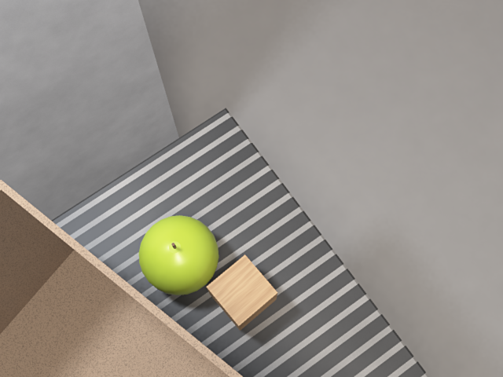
pixel 486,371 depth from viewpoint - 45 inches
pixel 219,30 minus the cube @ 242,292 depth - 33 inches
pixel 429,148 distance from viewpoint - 50 inches
nearer to lens (pixel 274,163 / pixel 89,290) - pixel 89,290
pixel 34,198 camera depth - 37 inches
pixel 120,157 z distance from camera - 40 inches
3D dist pixel 274,163 to the cube @ 242,292 - 30 inches
straight-line distance pixel 89,290 to pixel 34,198 - 18 inches
